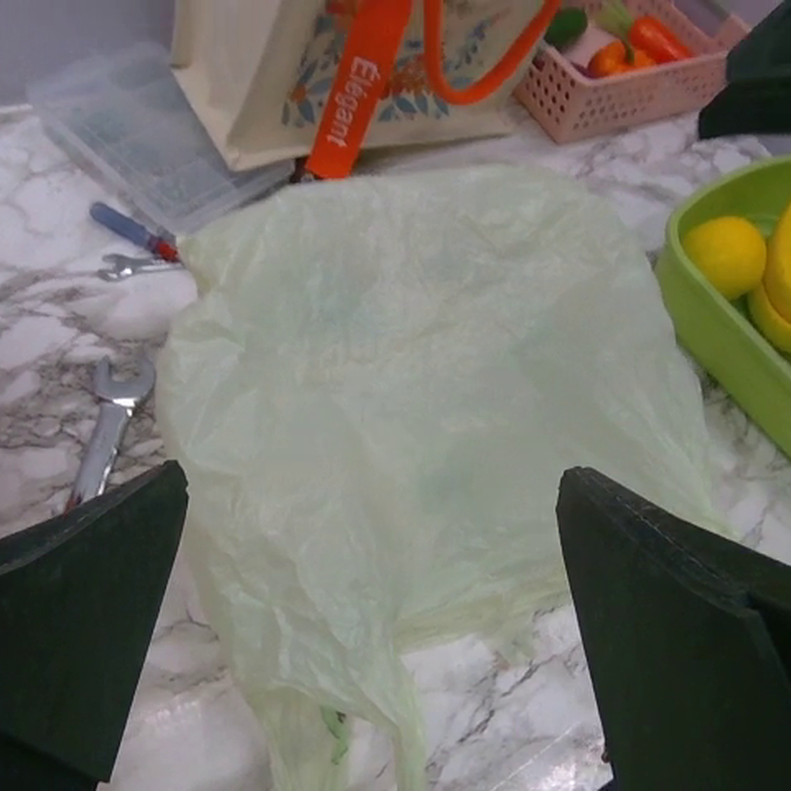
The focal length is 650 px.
**Question:** On the screen, to get to the bag handle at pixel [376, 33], which vertical direction does the grocery bag at pixel [399, 353] need to take?
**Answer:** up

**Question:** would the gripper's fingertips end up short of the bag handle after going 30 cm forward?
**Answer:** yes

